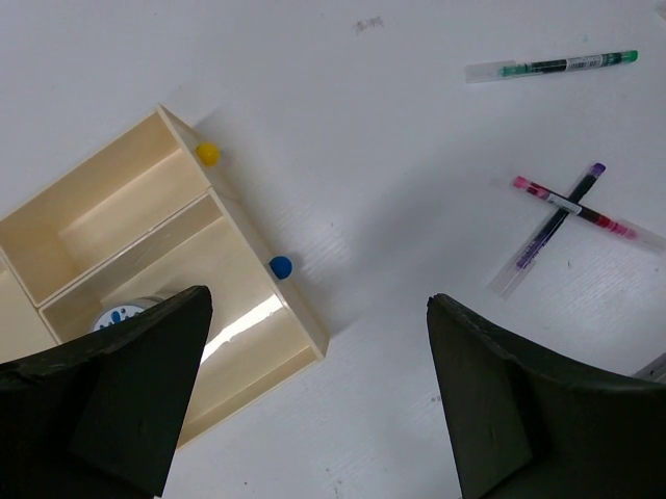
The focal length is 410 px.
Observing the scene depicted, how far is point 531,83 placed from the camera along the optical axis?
350 millimetres

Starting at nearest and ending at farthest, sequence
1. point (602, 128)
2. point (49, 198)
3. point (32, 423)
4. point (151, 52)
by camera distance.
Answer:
point (32, 423) < point (49, 198) < point (602, 128) < point (151, 52)

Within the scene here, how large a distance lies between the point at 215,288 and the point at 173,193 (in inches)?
3.72

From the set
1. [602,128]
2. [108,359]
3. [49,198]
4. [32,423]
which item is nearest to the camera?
[32,423]

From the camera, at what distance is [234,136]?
369 millimetres

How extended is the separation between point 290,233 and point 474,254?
162mm

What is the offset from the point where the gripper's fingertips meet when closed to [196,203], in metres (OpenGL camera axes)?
(-0.095, 0.054, -0.152)

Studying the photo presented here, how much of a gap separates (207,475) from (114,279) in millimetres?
198

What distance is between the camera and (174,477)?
376 millimetres

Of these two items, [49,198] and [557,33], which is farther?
[557,33]

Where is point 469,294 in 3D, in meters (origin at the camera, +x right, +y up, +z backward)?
(0.119, -0.036, -0.356)

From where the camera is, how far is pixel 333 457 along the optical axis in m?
0.37

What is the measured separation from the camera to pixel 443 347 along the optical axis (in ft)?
0.41

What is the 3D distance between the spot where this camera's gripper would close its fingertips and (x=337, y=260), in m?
0.21

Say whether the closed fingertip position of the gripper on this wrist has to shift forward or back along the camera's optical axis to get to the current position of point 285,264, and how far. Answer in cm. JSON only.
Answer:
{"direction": "forward", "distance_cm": 18.1}

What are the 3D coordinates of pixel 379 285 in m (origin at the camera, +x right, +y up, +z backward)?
(0.041, -0.028, -0.361)

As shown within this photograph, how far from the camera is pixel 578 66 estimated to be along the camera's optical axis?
34.3cm

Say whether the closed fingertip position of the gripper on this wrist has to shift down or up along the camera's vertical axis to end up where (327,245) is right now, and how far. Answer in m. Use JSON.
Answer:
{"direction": "up", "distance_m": 0.023}

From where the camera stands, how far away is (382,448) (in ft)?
1.19

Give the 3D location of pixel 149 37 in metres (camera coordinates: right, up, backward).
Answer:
(-0.169, 0.199, -0.373)

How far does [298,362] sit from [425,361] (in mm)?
114

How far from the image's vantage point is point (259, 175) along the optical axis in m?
0.37

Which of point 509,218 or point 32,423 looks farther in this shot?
point 509,218

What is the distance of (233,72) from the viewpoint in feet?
1.21

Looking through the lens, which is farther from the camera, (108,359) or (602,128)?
(602,128)

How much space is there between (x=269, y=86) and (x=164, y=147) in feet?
0.35

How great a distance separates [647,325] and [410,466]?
238 millimetres
